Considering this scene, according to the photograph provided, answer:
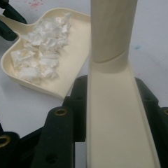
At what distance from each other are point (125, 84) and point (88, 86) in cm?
2.2

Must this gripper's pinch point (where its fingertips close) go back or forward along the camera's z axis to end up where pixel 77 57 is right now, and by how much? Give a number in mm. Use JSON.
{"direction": "forward", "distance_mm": 137}

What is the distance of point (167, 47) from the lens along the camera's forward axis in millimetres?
242

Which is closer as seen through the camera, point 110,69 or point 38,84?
point 110,69

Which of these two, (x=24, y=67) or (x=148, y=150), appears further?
(x=24, y=67)

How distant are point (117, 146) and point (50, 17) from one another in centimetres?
26.8

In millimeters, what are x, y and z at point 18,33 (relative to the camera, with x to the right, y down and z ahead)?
(-107, -84, 257)

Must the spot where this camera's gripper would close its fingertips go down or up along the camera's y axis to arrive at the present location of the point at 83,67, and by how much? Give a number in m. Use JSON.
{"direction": "up", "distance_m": 0.034}

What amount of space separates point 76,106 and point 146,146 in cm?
3.9

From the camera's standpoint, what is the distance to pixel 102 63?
99 millimetres

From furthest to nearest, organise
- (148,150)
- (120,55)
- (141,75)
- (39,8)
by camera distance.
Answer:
1. (39,8)
2. (141,75)
3. (120,55)
4. (148,150)

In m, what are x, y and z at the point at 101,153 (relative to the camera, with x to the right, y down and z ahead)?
(0.007, 0.028, 0.061)

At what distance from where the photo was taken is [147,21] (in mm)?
292

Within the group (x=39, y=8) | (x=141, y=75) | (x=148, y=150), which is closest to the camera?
(x=148, y=150)

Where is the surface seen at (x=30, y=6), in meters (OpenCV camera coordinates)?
(-0.132, -0.192, 0.386)

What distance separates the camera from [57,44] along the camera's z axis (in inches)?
9.82

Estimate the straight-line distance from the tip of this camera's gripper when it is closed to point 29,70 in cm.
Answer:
14.5

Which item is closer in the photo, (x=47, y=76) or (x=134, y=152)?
(x=134, y=152)

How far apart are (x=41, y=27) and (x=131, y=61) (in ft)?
0.51

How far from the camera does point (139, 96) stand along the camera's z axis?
0.08m

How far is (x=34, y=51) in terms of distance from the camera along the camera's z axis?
9.27 inches

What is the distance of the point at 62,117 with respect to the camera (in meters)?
0.07

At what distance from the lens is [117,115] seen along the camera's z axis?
0.07m

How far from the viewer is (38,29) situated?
25.3 cm

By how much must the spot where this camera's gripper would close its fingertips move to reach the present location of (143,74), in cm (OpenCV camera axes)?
(6.8, -2.2, 10.1)

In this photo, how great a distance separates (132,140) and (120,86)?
0.03 meters

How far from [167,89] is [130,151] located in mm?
161
